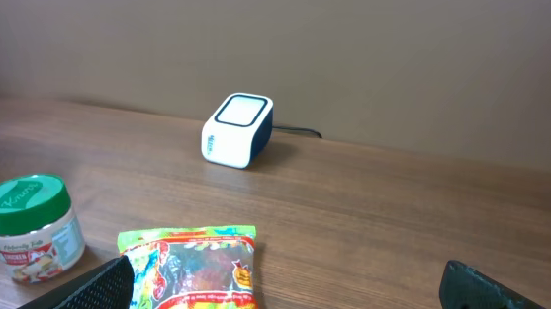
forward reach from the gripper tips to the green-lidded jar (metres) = 0.156
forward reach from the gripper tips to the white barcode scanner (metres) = 0.405
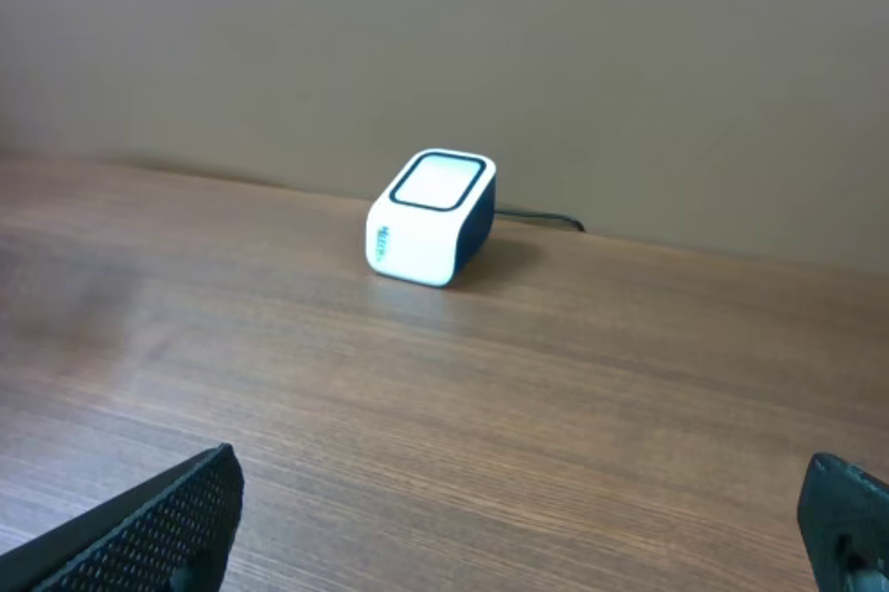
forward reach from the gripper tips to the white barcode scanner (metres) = 0.405
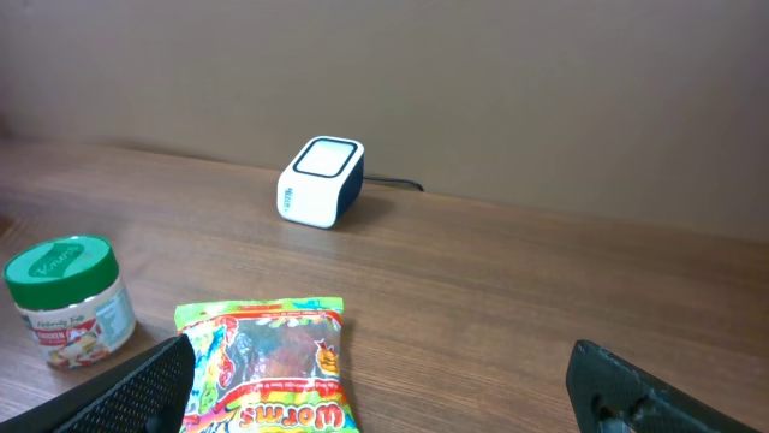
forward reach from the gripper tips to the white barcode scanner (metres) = 0.405
